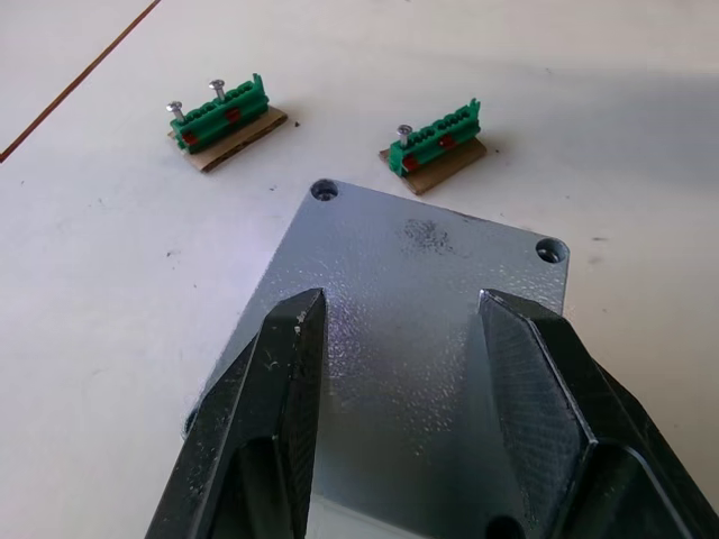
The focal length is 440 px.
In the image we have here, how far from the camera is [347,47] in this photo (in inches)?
9.69

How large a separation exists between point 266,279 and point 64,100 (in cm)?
19.2

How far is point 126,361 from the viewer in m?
0.15

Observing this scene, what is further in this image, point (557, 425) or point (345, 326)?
point (345, 326)

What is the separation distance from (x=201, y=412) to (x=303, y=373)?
0.68 inches

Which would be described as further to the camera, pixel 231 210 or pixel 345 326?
pixel 231 210

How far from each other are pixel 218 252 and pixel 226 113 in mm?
68

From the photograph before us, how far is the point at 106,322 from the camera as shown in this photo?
16.0 centimetres

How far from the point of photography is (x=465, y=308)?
10.5cm

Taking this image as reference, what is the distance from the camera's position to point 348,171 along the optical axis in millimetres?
201

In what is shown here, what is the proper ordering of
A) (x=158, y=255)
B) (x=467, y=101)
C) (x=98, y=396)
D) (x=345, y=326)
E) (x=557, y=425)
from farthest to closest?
(x=467, y=101) → (x=158, y=255) → (x=98, y=396) → (x=345, y=326) → (x=557, y=425)

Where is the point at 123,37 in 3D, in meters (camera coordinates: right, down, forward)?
(-0.136, -0.132, 0.252)

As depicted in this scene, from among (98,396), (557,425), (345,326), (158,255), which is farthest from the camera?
(158,255)

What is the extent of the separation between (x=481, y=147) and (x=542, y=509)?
0.17 metres

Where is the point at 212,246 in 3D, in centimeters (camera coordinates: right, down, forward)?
(-5.9, -0.9, 17.9)

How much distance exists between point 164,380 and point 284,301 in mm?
85

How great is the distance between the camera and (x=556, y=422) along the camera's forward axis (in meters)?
0.06

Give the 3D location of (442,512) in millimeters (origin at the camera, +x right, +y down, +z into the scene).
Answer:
(15, 44, 79)

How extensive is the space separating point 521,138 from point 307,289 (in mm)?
154

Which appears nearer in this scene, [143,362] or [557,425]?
[557,425]

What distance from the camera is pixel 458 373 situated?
0.09m

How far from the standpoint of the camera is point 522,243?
114 millimetres

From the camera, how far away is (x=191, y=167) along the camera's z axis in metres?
0.20
